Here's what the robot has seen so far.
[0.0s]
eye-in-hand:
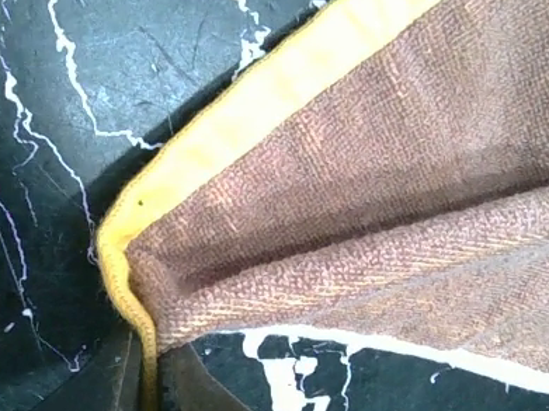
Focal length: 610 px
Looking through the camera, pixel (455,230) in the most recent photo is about 0.161 meters away.
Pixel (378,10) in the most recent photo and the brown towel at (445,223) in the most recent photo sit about 0.054 meters from each other.
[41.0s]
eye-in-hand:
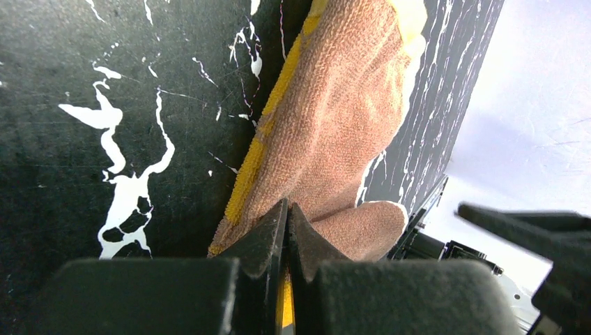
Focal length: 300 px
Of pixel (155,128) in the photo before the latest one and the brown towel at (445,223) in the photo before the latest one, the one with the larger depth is the brown towel at (445,223) in the photo before the latest one.
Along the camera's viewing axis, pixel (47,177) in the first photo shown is 0.122 meters out.
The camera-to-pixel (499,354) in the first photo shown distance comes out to 0.208 meters.
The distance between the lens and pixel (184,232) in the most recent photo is 0.112 meters.
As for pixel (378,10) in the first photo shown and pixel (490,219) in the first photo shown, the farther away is pixel (490,219) in the first photo shown.
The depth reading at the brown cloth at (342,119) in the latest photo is 0.145 meters.
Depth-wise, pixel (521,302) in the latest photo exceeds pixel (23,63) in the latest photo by 0.369 meters.
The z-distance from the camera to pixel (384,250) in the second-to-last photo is 0.154 meters.
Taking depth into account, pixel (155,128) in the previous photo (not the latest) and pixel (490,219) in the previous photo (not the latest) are 0.088 meters apart.
